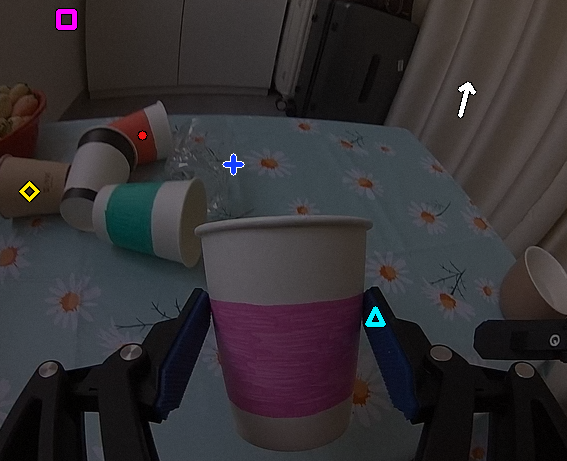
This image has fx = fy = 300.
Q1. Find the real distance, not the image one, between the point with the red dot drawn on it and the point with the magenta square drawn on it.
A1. 1241 mm

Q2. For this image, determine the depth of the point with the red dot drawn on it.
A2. 303 mm

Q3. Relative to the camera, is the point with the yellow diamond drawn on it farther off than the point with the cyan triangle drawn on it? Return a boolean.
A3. true

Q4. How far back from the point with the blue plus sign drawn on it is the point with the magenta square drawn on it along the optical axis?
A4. 440 mm

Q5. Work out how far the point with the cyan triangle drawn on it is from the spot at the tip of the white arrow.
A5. 1093 mm

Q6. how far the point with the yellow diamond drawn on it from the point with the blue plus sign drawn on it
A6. 252 mm

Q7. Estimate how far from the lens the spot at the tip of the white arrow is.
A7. 831 mm

